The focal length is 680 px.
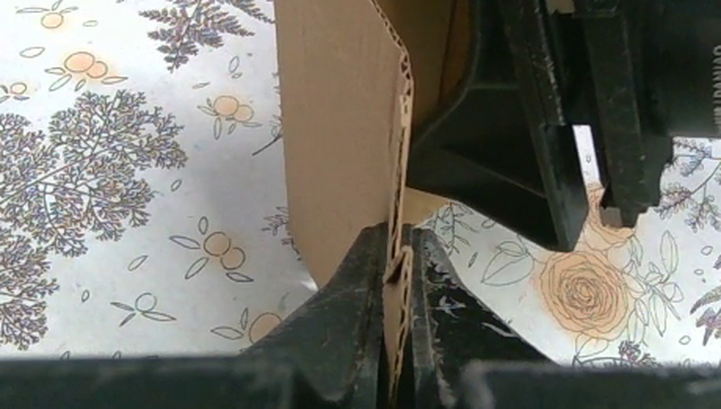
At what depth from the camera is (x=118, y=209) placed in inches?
9.87

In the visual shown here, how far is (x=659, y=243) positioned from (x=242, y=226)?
0.18 metres

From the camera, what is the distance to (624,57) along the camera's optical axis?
0.16 meters

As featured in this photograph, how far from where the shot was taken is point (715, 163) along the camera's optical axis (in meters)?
0.32

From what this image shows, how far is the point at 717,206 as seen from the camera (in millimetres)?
308

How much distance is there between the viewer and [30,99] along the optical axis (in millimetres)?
263

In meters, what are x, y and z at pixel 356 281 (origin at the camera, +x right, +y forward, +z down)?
(0.000, 0.108, 0.012)

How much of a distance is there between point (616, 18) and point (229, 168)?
162mm

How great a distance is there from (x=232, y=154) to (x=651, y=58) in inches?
6.39

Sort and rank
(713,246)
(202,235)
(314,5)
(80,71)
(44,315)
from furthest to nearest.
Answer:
(713,246) > (80,71) > (202,235) > (44,315) > (314,5)

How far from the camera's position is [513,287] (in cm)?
26.7

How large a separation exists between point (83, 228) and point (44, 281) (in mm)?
22

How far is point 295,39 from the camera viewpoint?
0.17 m

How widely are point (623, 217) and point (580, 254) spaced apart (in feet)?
0.29

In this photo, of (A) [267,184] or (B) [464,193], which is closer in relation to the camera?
(B) [464,193]

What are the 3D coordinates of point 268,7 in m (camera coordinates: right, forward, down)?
(-0.042, 0.307, -0.091)

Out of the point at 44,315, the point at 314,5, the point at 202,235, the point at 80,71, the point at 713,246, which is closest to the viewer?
the point at 314,5

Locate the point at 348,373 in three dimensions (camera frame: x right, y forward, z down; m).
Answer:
(-0.001, 0.071, 0.017)

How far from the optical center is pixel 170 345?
0.764 ft

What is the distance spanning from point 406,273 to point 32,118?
0.20 m

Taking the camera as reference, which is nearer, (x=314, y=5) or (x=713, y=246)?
(x=314, y=5)

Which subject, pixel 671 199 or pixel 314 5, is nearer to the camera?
pixel 314 5

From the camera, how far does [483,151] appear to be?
21.6 cm
